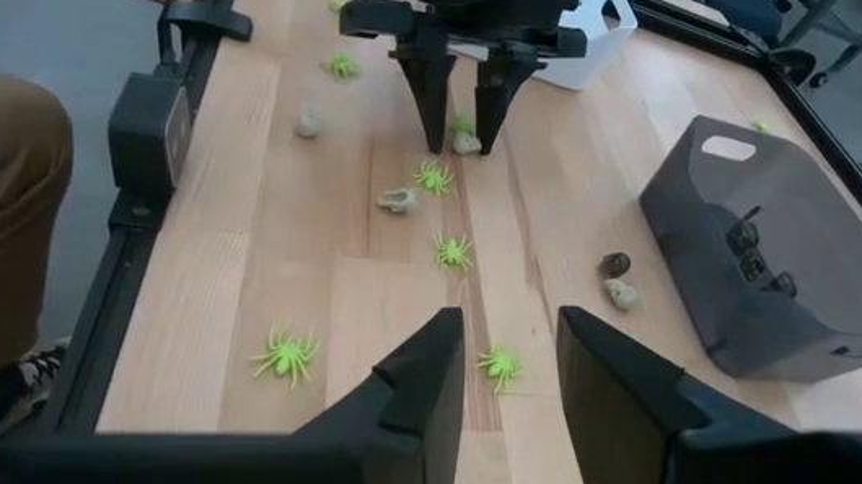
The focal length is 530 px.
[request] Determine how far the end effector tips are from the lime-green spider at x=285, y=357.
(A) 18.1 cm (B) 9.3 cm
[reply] A
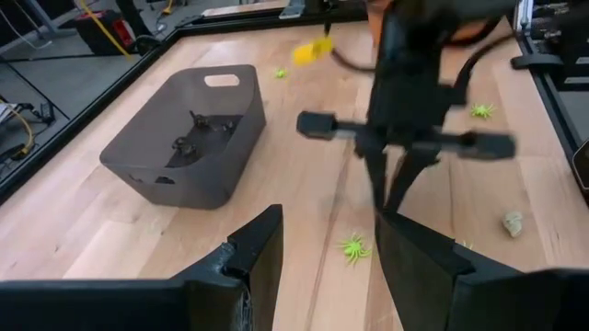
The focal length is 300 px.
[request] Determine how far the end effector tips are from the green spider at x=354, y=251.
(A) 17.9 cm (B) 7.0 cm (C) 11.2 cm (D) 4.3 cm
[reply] A
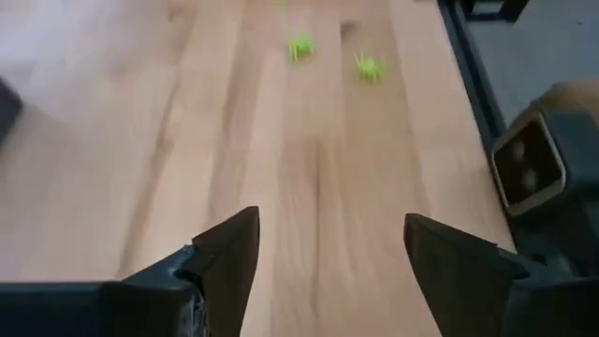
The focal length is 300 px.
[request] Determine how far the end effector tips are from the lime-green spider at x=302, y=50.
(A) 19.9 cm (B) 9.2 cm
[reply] A
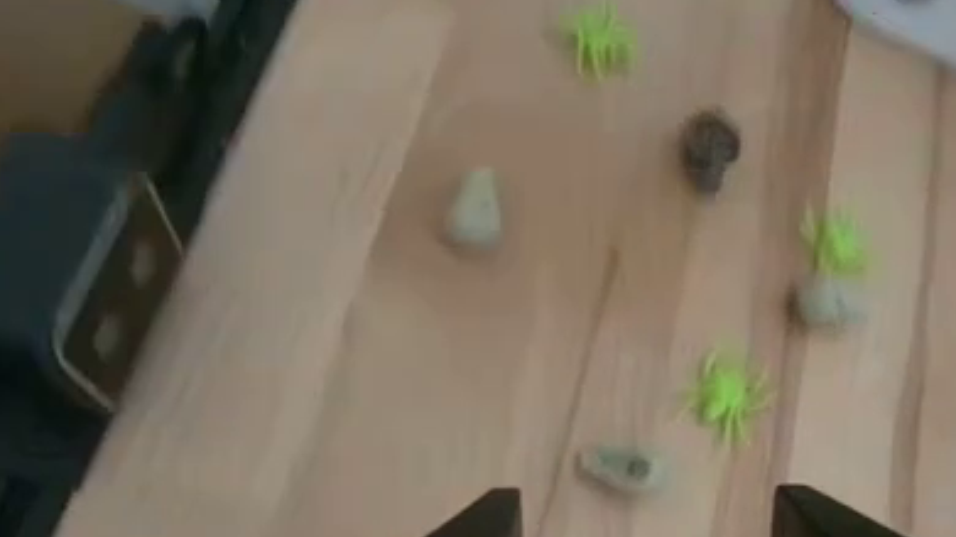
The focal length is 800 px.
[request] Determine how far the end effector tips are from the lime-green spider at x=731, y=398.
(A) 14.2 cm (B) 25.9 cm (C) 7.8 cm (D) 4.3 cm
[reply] A
